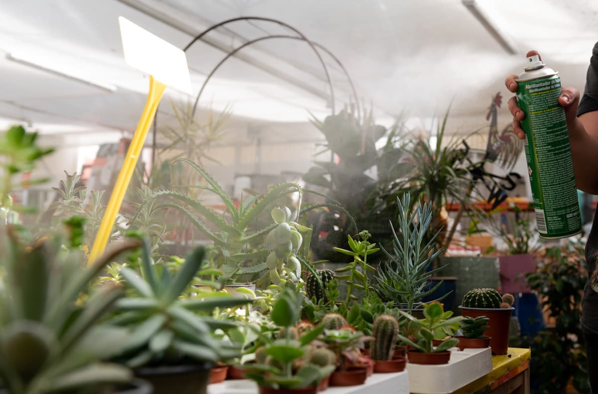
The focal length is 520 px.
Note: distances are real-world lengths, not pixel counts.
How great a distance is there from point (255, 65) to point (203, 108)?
5.43 ft

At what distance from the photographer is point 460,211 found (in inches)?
89.4

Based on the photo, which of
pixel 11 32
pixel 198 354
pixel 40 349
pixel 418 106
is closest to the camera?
pixel 40 349

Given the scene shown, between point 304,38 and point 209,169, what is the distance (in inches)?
170

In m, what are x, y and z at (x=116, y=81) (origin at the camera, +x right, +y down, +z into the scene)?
(-2.38, -1.50, 6.80)

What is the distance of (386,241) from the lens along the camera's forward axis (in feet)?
4.40

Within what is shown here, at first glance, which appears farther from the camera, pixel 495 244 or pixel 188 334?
pixel 495 244

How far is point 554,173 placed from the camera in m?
0.85

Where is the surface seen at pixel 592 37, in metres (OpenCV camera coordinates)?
(2.83, -1.54, 5.02)

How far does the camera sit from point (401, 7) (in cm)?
466

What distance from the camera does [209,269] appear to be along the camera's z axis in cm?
62

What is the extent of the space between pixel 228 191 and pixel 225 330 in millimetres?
7072

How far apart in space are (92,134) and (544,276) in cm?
859

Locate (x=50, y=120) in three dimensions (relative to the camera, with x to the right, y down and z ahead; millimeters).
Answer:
(-4099, -1264, 8586)

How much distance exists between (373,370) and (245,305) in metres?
0.20

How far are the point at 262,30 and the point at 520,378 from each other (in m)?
5.03

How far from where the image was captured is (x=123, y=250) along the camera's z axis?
0.39m

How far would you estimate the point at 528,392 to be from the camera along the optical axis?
106 centimetres

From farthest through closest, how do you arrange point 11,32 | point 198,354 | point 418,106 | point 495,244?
point 418,106 > point 11,32 > point 495,244 > point 198,354

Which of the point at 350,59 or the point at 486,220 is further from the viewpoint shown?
the point at 350,59

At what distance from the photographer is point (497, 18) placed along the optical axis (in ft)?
15.7

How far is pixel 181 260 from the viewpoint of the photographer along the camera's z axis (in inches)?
23.4

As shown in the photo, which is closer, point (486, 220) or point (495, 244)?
point (486, 220)
